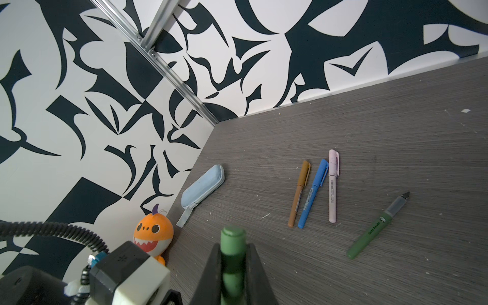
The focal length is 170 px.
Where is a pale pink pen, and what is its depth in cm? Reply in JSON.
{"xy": [333, 154], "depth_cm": 34.7}
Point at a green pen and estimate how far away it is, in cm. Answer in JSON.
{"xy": [390, 212], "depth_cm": 24.6}
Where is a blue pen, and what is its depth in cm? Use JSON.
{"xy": [321, 175], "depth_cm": 34.1}
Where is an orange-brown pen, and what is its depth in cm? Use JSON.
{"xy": [305, 167], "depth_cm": 37.2}
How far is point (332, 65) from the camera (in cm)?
43.0
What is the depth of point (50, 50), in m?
0.496
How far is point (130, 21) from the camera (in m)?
0.601
